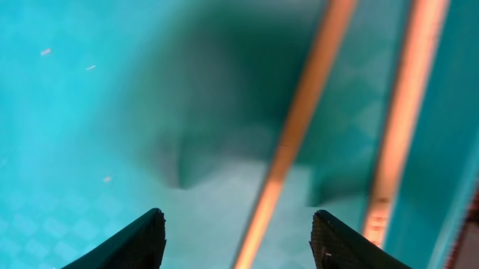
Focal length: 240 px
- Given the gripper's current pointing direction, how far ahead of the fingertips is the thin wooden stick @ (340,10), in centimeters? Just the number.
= 1.6
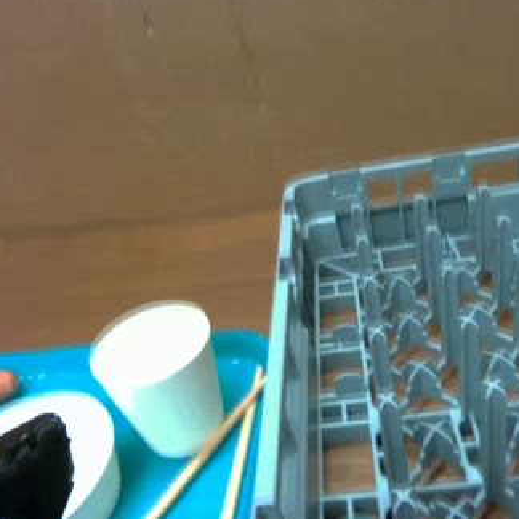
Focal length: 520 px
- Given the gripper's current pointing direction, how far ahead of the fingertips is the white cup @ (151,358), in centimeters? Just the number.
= 20.4
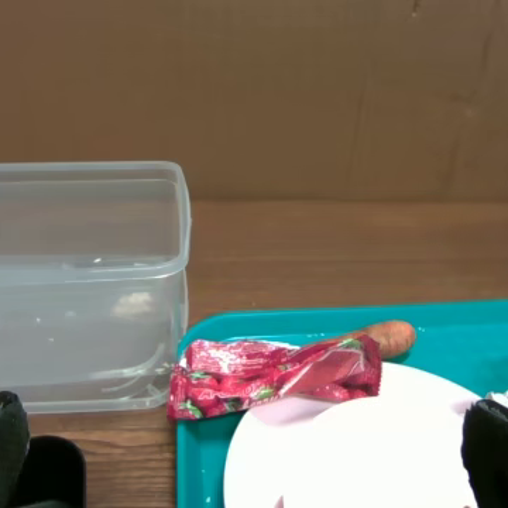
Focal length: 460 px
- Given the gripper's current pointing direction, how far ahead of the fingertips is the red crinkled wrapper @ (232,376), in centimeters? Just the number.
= 15.0
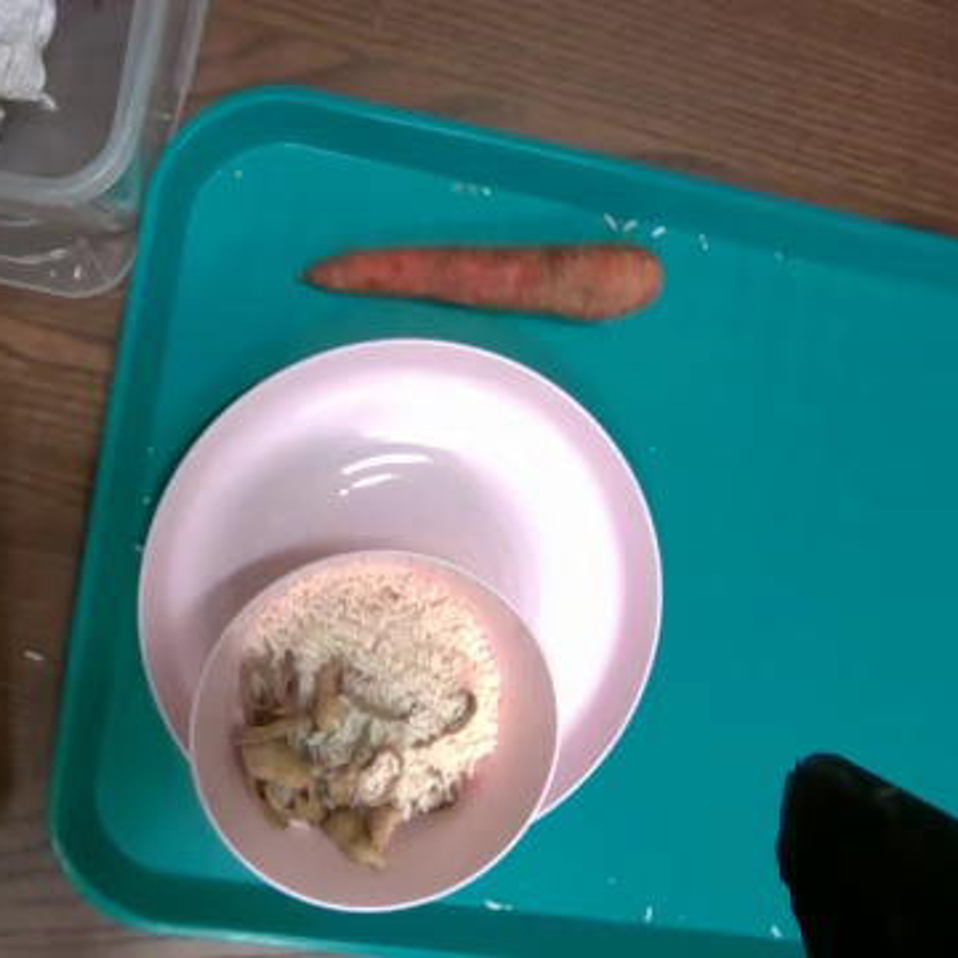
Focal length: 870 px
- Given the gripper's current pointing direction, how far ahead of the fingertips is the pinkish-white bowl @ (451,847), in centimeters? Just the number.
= 14.4
